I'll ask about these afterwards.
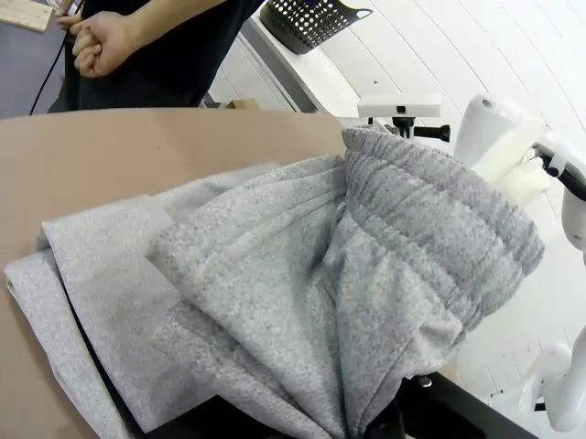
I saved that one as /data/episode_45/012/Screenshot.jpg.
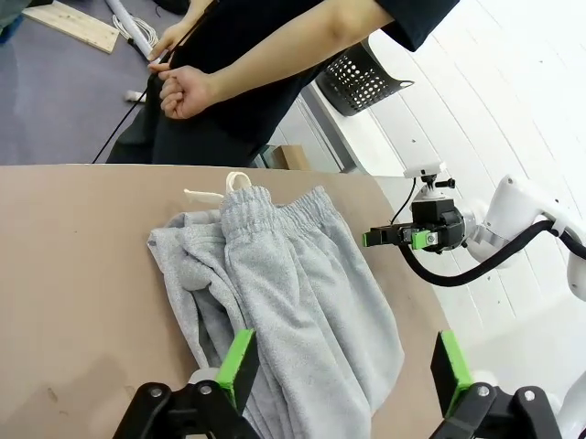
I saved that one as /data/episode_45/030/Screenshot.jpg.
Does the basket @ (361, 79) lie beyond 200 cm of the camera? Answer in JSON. {"result": false}
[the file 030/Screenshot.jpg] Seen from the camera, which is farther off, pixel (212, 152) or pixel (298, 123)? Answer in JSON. {"result": "pixel (298, 123)"}
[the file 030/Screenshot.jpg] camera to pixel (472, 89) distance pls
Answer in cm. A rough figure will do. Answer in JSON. {"result_cm": 158}
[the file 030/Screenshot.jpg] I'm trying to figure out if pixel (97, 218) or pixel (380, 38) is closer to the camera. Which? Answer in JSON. {"result": "pixel (97, 218)"}
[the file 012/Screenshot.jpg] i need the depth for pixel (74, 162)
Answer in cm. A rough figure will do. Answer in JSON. {"result_cm": 19}
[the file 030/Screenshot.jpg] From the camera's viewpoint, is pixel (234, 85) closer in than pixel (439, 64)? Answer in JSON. {"result": true}
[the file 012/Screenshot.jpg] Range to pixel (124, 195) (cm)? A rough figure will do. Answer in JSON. {"result_cm": 21}
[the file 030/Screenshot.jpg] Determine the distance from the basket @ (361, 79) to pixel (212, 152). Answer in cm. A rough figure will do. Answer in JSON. {"result_cm": 56}
